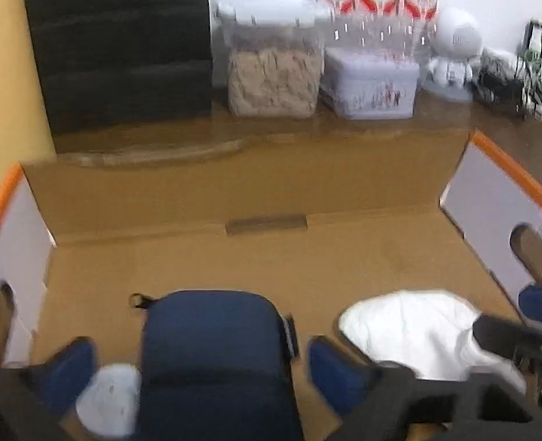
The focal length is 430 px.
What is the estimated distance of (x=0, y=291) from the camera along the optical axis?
18.3 cm

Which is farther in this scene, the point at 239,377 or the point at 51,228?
the point at 51,228

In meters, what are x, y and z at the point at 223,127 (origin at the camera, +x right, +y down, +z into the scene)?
(-0.048, -0.098, 0.444)

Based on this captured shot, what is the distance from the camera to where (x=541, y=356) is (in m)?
0.139

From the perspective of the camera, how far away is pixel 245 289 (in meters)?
0.260

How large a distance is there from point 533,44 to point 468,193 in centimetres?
49.8

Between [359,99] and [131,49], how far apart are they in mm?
254

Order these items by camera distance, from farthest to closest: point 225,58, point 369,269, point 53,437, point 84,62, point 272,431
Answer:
1. point 225,58
2. point 84,62
3. point 369,269
4. point 272,431
5. point 53,437

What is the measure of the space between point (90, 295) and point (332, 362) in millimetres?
176

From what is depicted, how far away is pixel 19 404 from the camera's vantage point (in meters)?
0.069

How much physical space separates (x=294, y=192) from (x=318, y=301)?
0.269ft

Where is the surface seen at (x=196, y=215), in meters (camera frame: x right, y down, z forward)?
(-0.051, -0.003, 0.292)

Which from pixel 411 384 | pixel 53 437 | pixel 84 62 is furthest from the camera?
pixel 84 62

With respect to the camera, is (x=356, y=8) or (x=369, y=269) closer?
(x=369, y=269)

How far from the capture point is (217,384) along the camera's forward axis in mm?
172

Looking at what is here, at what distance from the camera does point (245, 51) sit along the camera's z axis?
1.378ft

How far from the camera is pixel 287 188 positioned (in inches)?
11.72

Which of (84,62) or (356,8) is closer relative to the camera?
(84,62)

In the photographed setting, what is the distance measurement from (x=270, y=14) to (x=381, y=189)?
0.684 ft

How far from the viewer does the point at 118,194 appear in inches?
10.41

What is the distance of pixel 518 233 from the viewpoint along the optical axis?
26.0 cm

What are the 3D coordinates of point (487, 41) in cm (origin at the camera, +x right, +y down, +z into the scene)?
(37.2, -29.5, 61.3)

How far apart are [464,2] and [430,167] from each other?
1.417 feet
